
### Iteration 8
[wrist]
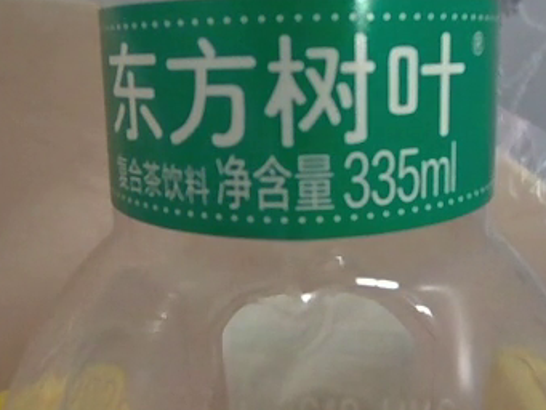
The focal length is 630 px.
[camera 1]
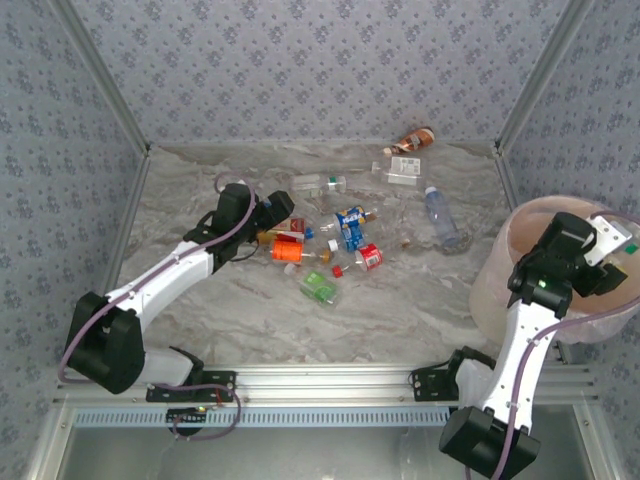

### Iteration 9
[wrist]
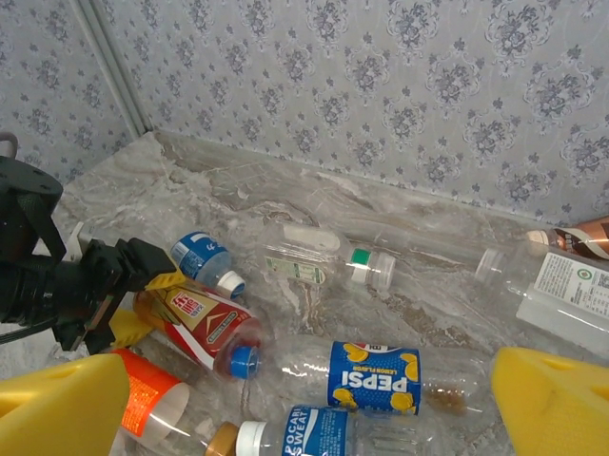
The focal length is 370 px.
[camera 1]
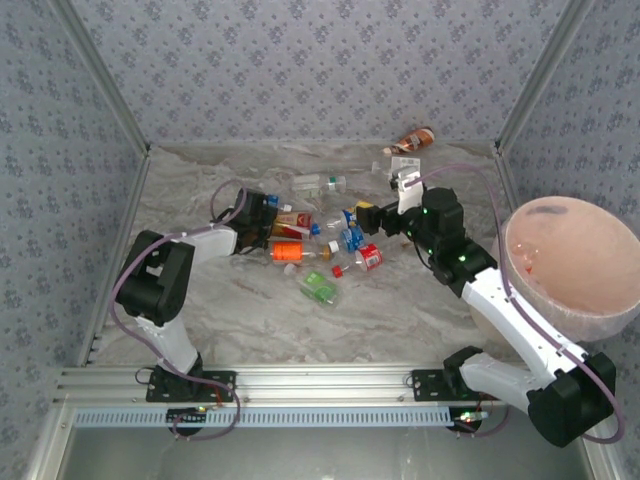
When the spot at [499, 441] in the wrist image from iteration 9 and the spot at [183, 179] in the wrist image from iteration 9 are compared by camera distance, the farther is the spot at [183, 179] in the wrist image from iteration 9.
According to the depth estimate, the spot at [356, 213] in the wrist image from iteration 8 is 7.5 cm from the camera.
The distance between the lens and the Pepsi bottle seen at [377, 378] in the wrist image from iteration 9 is 31.0 cm.
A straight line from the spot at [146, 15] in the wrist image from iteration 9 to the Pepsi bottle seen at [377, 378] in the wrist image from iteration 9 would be 69.4 cm long.
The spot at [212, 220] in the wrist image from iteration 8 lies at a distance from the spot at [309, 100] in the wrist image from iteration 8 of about 1.9 cm.
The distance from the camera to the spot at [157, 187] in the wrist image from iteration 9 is 65.0 cm.
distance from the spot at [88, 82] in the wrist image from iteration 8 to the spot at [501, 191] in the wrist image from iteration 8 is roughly 9.4 cm
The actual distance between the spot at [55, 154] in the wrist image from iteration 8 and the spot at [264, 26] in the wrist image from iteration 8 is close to 10.1 cm.
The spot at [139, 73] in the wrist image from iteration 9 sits 75.7 cm from the camera.
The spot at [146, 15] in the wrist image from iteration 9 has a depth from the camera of 64.8 cm.
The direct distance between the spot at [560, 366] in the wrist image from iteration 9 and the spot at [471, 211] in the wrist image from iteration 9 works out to 48.7 cm.
